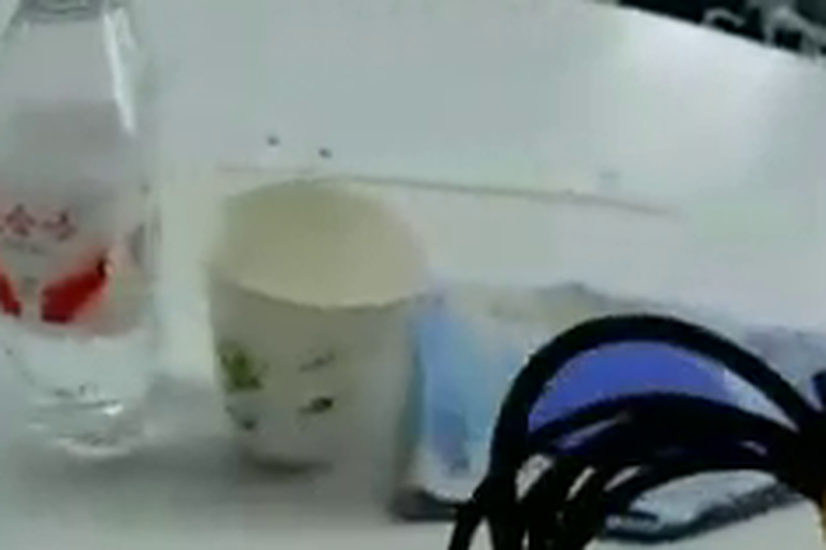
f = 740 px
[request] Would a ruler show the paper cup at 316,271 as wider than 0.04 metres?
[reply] Yes.
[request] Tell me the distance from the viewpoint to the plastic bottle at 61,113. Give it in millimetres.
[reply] About 157 millimetres.
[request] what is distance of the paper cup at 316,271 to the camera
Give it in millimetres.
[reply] About 217 millimetres.
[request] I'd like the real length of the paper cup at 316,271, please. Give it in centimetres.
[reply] About 9.7 centimetres.
